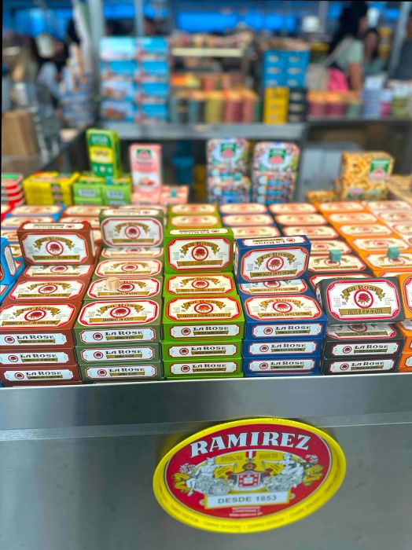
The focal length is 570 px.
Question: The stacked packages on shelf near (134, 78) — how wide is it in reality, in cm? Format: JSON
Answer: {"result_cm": 30.6}

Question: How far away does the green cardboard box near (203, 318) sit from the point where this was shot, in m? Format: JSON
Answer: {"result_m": 0.777}

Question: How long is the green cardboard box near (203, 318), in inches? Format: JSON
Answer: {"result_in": 4.3}

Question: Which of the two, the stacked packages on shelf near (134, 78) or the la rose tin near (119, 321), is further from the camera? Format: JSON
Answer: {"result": "stacked packages on shelf"}

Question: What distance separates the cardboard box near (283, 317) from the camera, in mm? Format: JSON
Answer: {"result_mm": 780}

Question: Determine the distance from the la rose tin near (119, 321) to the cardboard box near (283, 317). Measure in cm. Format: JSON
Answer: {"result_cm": 22.3}

